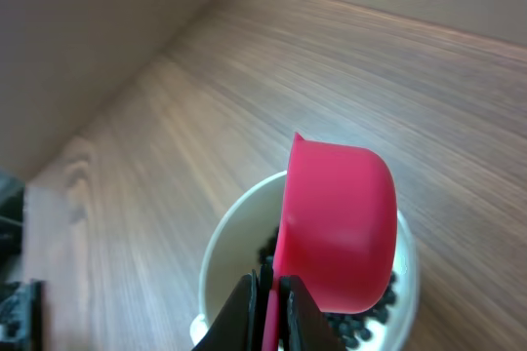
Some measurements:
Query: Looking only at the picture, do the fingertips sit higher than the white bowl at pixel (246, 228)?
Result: no
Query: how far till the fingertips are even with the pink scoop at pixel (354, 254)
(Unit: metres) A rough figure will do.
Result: approx. 0.03 metres
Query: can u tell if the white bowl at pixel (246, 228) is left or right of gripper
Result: left
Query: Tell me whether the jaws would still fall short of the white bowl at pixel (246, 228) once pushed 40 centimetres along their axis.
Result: no
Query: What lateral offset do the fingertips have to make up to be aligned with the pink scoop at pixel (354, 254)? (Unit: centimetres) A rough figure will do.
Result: right by 3 centimetres
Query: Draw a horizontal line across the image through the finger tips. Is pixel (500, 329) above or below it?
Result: below
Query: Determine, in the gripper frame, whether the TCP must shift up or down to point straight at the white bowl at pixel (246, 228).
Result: down
